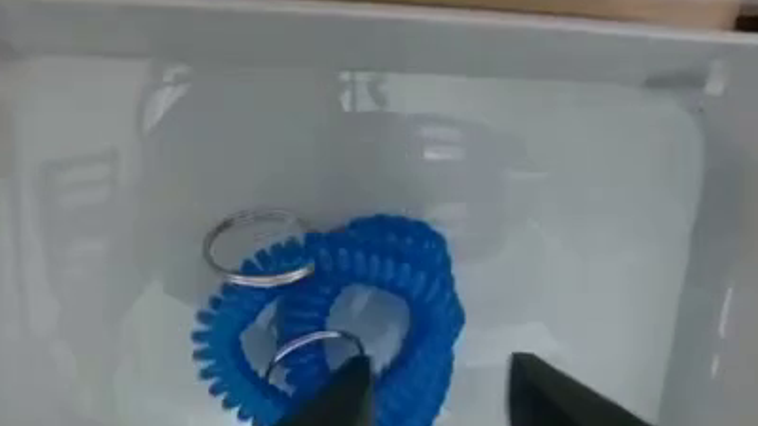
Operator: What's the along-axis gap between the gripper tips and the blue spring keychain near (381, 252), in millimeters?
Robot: 26 millimeters
